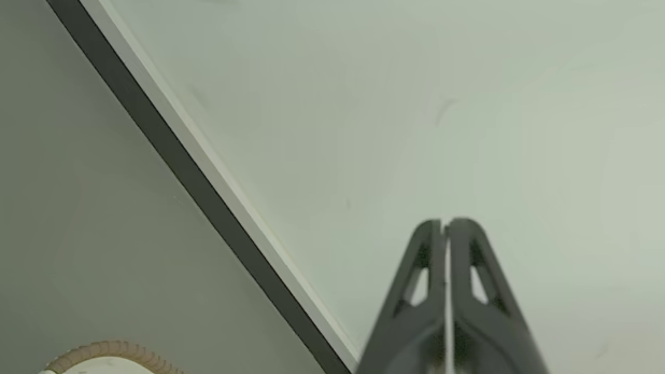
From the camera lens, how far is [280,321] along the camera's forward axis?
0.817 meters

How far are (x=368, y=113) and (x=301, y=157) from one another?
0.362 ft

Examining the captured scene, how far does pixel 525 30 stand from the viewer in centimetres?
52.0

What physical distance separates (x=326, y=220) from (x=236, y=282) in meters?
0.162

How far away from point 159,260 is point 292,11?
33.4 cm

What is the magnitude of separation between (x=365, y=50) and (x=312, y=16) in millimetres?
66

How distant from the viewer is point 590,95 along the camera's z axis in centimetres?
52.9

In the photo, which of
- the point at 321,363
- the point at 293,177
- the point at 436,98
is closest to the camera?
the point at 436,98

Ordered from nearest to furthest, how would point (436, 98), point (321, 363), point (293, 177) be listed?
point (436, 98) < point (293, 177) < point (321, 363)

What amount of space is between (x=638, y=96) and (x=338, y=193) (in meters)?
0.377

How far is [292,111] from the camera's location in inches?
25.67

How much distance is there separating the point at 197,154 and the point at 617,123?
20.04 inches

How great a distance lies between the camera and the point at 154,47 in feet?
2.184

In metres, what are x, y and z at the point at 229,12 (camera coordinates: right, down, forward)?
(-0.110, -0.193, 0.613)

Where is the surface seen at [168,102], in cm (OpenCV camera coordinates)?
(-19.4, -10.2, 68.6)

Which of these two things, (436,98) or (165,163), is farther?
(165,163)

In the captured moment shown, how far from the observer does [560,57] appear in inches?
20.51

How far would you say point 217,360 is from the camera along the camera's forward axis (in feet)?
2.287

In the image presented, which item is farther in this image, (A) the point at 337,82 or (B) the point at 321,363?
(B) the point at 321,363

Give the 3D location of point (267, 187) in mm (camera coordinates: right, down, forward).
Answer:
(-81, 0, 720)

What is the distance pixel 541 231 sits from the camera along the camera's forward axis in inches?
24.70

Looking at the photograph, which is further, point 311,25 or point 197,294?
point 197,294

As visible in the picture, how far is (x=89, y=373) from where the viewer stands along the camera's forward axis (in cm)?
45.1
